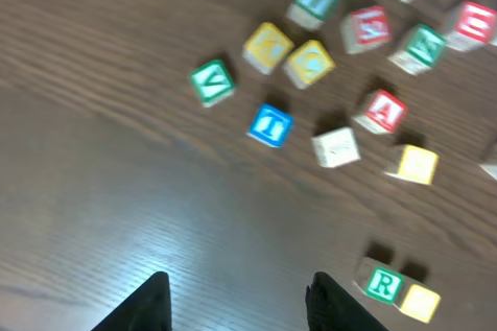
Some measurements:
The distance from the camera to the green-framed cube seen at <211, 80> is 30.0 centimetres.
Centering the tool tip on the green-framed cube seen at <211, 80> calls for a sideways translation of 2.2 centimetres to the left.
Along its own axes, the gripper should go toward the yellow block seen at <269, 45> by 3.0 centimetres to the right and 4.1 centimetres up.
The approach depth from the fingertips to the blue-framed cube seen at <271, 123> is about 22.2 centimetres.
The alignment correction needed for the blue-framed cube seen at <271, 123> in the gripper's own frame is 3.2 centimetres to the right and 2.3 centimetres down.
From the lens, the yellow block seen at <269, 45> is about 30.1 centimetres away.
